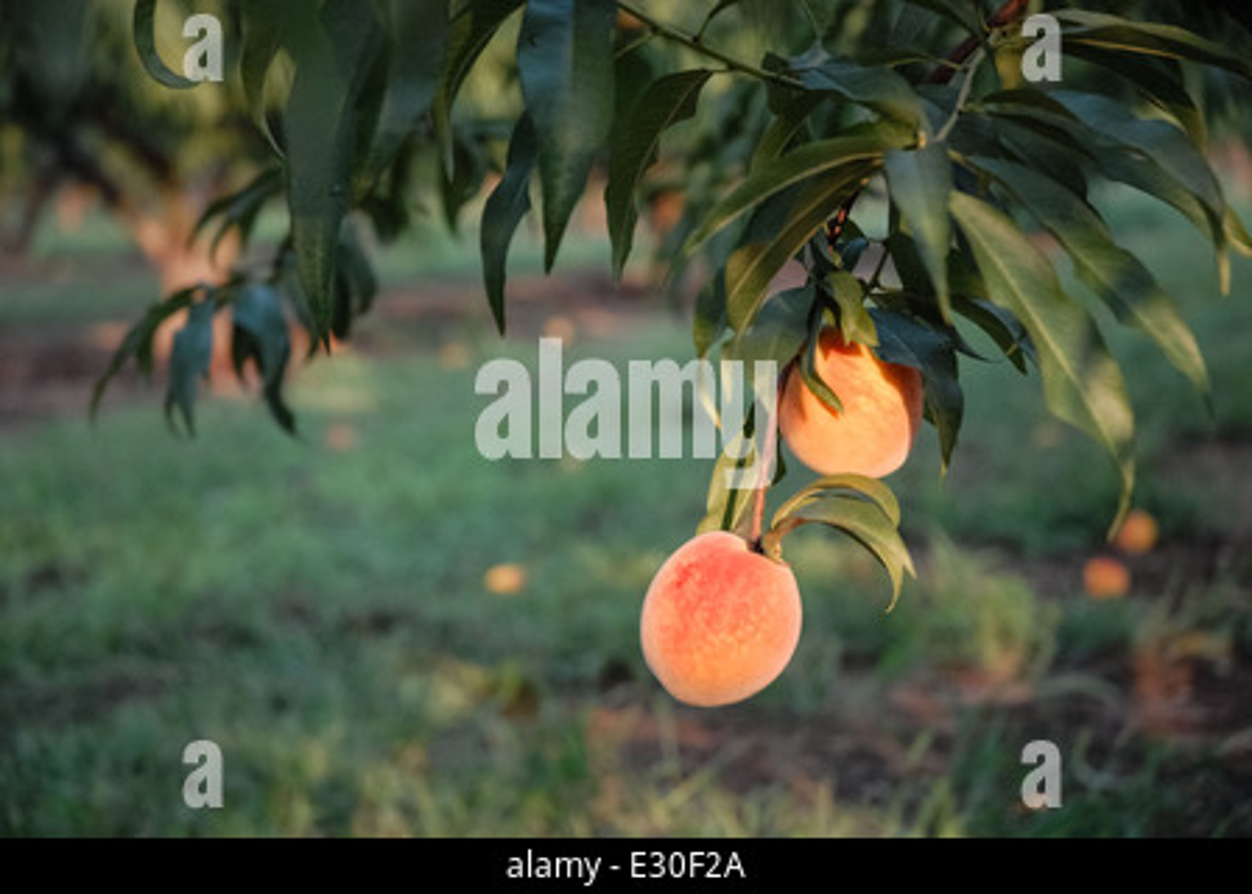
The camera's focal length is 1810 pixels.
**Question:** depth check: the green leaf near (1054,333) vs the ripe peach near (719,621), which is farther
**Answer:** ripe peach

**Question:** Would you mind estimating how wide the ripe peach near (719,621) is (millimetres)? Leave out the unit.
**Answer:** 69

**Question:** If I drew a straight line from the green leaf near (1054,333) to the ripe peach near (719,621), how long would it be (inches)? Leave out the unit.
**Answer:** 8.7

